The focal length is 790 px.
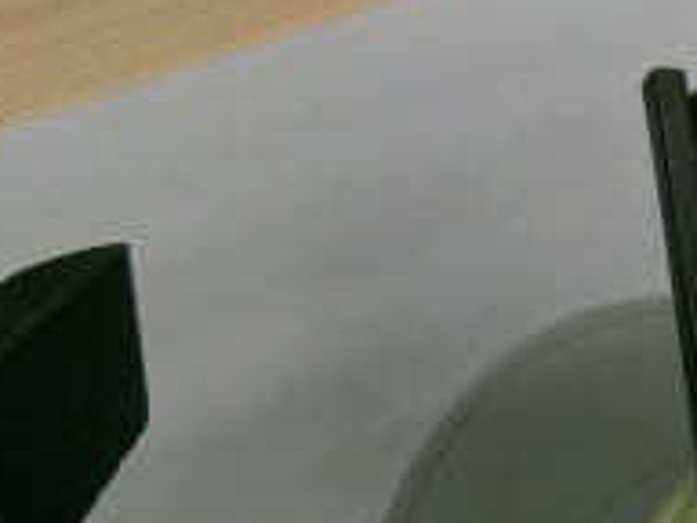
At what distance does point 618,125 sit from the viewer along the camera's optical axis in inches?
7.92

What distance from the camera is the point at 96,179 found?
0.649 ft

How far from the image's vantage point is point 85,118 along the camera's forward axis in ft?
0.665

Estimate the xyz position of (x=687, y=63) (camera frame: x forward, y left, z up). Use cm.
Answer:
(20.7, -9.5, 5.5)

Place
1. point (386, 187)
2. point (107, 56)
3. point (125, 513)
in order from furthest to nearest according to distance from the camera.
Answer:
point (107, 56), point (386, 187), point (125, 513)

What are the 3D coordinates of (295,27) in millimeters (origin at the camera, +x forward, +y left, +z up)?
(234, 15, 69)

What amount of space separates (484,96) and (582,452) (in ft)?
0.305

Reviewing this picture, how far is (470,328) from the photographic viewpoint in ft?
0.609

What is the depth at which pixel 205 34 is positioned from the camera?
0.233 meters

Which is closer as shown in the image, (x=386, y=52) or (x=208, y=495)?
(x=208, y=495)

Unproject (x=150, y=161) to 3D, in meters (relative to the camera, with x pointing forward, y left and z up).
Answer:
(0.199, 0.047, 0.025)

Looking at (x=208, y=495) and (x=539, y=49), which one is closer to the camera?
(x=208, y=495)

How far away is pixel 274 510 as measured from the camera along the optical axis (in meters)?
0.175

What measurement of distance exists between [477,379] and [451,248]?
0.033 metres

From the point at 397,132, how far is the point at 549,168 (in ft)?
0.132

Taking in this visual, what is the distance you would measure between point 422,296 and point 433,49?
0.068 m

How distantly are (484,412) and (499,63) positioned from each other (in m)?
0.093

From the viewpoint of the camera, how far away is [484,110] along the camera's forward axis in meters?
0.202

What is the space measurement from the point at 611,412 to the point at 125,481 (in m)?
0.107

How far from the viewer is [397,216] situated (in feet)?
0.637

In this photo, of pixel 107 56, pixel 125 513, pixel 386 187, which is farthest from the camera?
pixel 107 56

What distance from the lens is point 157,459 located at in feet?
0.584
